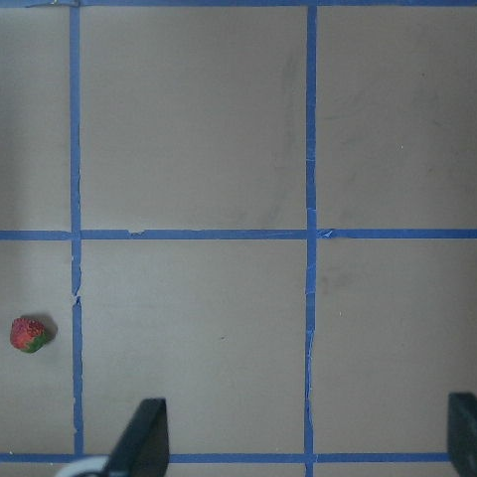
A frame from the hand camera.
Query: Is the gap between the fingertips and the strawberry smaller than 7 inches? Reply YES or NO.
Result: NO
